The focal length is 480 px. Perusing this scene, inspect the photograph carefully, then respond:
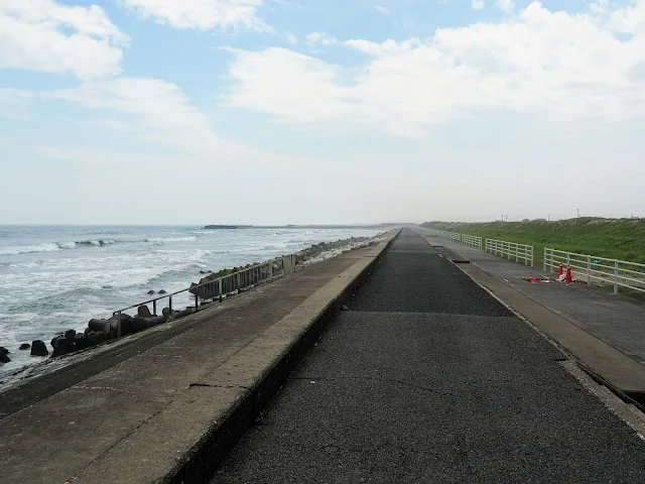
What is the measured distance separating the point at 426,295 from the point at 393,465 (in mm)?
8467

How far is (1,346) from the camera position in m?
12.8

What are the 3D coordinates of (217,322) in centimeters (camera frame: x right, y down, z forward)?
(-166, 126, 756)

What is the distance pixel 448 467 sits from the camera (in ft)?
10.4

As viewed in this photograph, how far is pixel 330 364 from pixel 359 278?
789cm

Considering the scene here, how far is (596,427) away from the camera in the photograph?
3.91 m

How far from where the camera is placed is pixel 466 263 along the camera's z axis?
71.7ft

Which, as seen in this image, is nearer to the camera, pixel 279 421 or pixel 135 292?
pixel 279 421

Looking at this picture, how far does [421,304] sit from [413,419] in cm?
640

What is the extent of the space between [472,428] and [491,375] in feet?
5.15

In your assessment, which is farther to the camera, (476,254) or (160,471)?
(476,254)

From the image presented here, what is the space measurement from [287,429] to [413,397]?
1.32m

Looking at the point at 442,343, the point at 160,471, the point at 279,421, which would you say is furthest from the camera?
the point at 442,343

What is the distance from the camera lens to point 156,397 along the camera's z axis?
3896 mm

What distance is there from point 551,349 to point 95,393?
5.56 m

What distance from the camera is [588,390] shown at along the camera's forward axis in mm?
4812

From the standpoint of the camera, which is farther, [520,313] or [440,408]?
[520,313]

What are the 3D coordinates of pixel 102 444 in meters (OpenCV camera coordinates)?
(-1.38, 1.27, 3.01)

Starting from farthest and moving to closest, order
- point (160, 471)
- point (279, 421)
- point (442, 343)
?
point (442, 343) > point (279, 421) > point (160, 471)

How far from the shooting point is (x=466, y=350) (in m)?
6.32

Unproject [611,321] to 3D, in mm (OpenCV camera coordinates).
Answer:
(5385, 1476, 8945)

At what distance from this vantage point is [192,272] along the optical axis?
32.7m

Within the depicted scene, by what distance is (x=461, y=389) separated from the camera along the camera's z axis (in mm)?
4738
